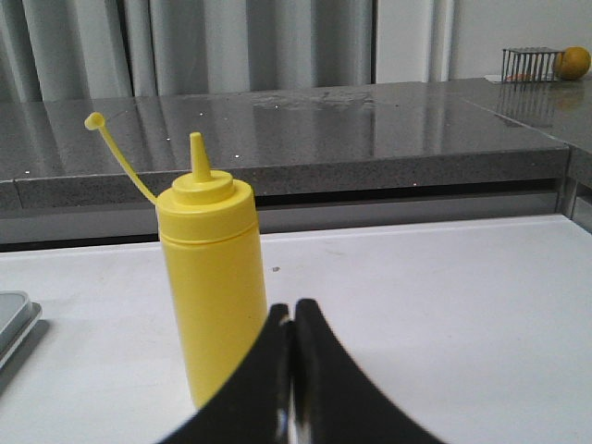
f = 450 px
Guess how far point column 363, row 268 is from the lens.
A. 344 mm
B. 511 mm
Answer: B. 511 mm
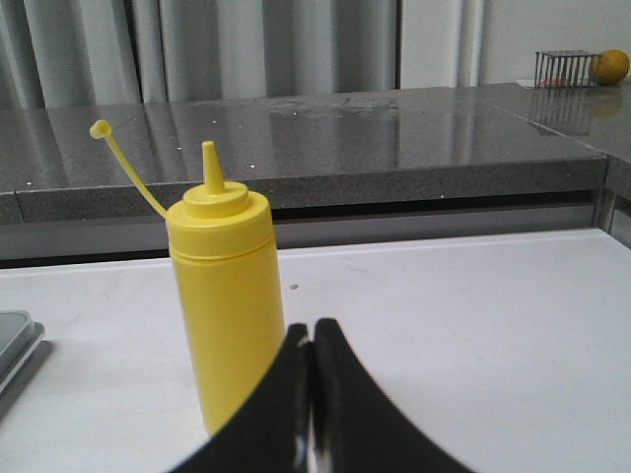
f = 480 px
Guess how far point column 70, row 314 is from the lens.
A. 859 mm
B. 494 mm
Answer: B. 494 mm
